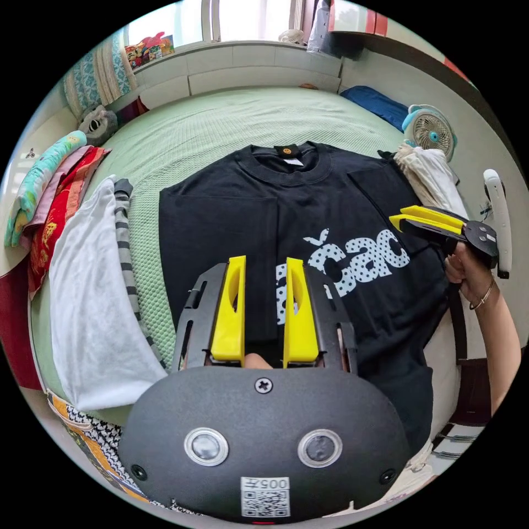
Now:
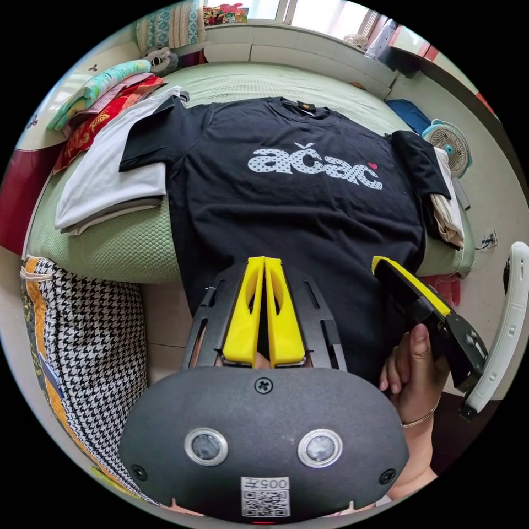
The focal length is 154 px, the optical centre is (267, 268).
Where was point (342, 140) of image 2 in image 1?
[351, 196]
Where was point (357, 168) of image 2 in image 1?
[381, 241]
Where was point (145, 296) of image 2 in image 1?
hidden
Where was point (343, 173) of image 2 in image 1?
[372, 266]
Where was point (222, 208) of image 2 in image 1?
hidden
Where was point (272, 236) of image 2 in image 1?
hidden
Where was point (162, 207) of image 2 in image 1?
hidden
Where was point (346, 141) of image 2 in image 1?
[355, 195]
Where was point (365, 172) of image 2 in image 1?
[389, 241]
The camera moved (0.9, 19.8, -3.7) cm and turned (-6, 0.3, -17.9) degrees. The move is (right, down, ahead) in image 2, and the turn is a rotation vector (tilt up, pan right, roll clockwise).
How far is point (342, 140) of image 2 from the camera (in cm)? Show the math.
Same point in image 1: (351, 196)
Lens distortion: too large to triangulate
Depth ≈ 26.0 cm
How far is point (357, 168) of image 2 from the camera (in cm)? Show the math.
Same point in image 1: (381, 241)
Lens distortion: too large to triangulate
Depth ≈ 24.6 cm
